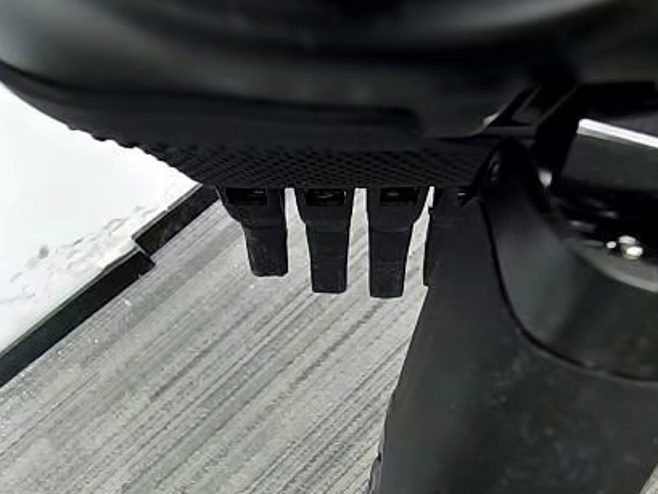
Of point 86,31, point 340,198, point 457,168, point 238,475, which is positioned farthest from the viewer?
point 238,475

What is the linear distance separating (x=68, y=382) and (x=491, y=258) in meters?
0.798

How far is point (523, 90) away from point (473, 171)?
2.2 cm

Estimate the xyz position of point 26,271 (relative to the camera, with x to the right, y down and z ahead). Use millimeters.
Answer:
(-417, 35, 701)

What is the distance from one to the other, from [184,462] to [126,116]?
680 millimetres

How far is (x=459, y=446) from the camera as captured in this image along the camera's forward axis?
0.064 meters

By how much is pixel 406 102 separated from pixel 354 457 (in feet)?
2.062

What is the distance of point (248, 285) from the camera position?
74.3cm

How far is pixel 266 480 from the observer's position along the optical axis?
62.1 cm

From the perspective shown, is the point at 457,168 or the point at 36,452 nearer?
the point at 457,168

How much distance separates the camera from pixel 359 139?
0.063 m

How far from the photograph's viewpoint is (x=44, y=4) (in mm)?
50

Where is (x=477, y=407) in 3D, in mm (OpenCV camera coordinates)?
(19, 21, 61)

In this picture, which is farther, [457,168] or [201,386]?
[201,386]

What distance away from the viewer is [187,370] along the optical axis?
27.61 inches

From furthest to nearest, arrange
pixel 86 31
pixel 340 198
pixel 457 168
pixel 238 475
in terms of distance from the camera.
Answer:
pixel 238 475 > pixel 340 198 > pixel 457 168 > pixel 86 31

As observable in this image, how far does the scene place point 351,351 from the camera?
673 mm

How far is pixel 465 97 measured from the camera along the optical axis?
2.14 inches

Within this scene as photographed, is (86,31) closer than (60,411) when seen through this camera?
Yes

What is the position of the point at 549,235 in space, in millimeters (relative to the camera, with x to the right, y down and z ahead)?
(24, -1, 52)

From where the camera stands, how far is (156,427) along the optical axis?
674 mm

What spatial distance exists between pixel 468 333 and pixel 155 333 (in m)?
0.735

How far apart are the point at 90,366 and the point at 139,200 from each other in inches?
9.96
